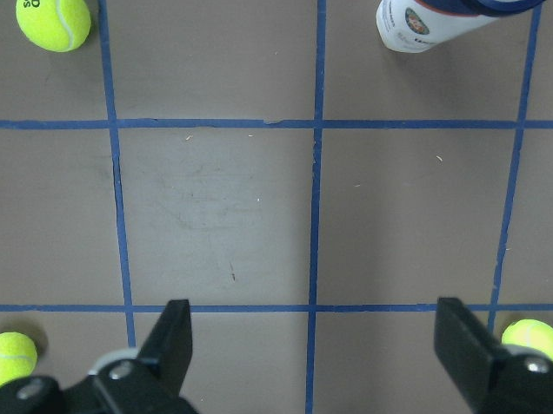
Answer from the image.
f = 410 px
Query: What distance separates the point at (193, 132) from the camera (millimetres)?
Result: It's roughly 472 mm from the lens.
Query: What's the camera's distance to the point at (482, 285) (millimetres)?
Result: 520 mm or so.
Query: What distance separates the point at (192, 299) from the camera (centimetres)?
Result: 52.5 cm from the camera.
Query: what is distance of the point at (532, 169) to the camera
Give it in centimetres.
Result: Around 48.3 cm.
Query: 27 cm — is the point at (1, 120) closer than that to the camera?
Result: no
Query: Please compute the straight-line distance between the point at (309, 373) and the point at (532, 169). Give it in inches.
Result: Around 15.2 in.
